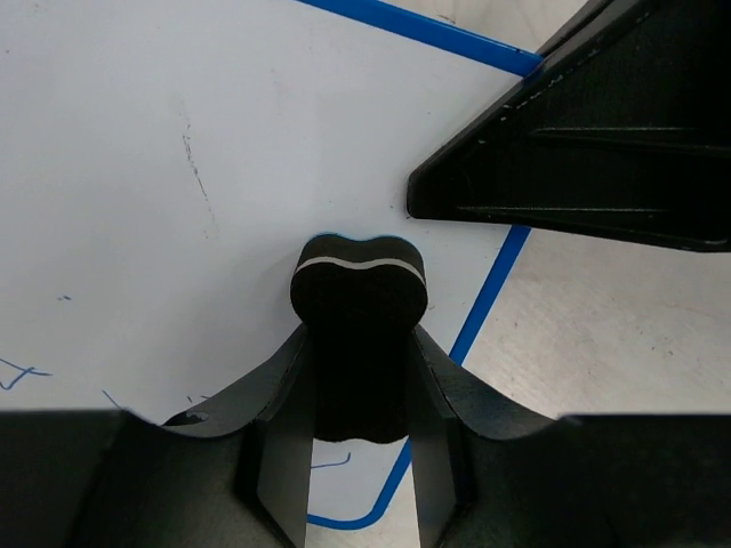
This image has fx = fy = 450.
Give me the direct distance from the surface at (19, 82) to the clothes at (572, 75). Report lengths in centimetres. clothes not found
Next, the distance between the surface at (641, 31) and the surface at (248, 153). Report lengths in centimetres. 10.1
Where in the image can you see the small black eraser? (359, 285)
